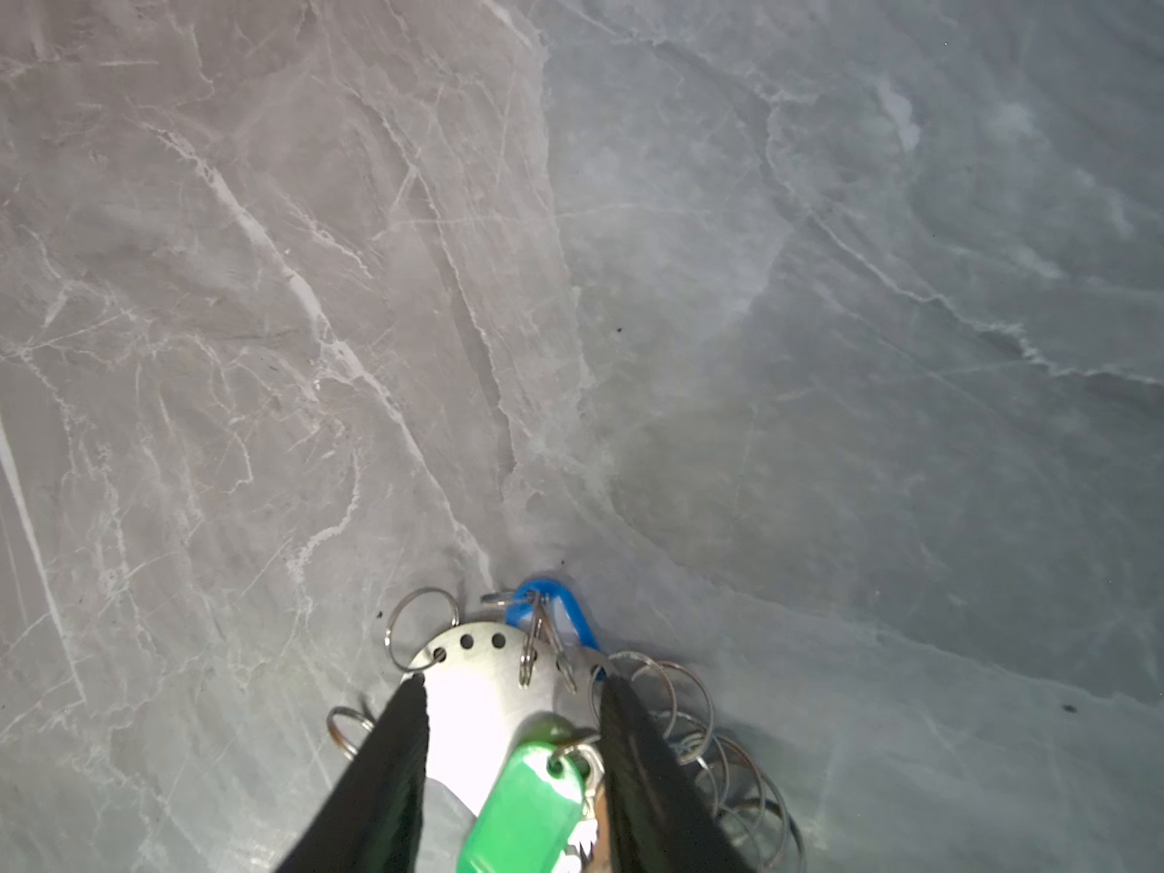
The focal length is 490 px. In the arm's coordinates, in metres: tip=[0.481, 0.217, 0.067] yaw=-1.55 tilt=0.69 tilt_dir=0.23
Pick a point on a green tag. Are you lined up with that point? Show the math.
Green tag: at (531, 813)
Where the gripper would land if lowered straight down: (537, 644)
Offset right in the picture ≈ -0.002 m
Offset up in the picture ≈ -0.037 m
Picture right, in the arm's axes = (cos(yaw), sin(yaw)) = (cos(-1.55), sin(-1.55)) = (0.021, -1.000)
Picture up, in the arm's axes = (-sin(yaw), cos(yaw)) = (1.000, 0.021)
Move = offset right * picture right + offset up * picture up = -0.002 * (0.021, -1.000) + (-0.037) * (1.000, 0.021) = (-0.037, 0.001) m
Goal = tip + move = (0.481, 0.217) + (-0.037, 0.001) = (0.444, 0.218) m
Distance to move = sqrt((-0.037)^2 + 0.001^2) = 0.037 m
Lined up (within 0.02 m)? 0.037 >= 0.02, so no
